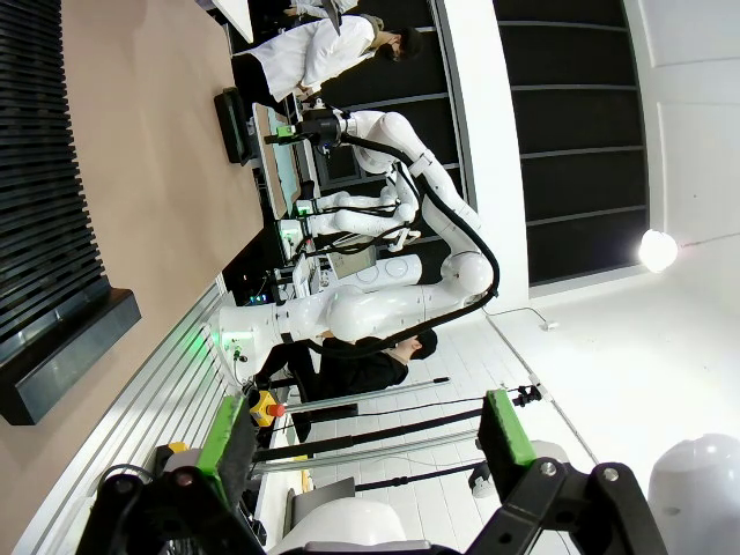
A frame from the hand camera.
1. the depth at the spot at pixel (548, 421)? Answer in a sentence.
The spot at pixel (548, 421) sits about 3.45 m away.
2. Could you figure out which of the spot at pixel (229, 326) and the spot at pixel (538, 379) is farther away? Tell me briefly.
Looks like the spot at pixel (538, 379).
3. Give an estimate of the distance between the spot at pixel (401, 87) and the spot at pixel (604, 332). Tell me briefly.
Roughly 3.85 m.
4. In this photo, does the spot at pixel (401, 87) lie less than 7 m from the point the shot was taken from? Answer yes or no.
Yes.
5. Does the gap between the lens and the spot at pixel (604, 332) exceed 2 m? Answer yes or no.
Yes.
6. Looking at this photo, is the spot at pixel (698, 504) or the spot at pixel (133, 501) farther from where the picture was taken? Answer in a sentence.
The spot at pixel (698, 504) is further away.
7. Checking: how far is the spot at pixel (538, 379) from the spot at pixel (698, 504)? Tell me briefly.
approx 3.61 m
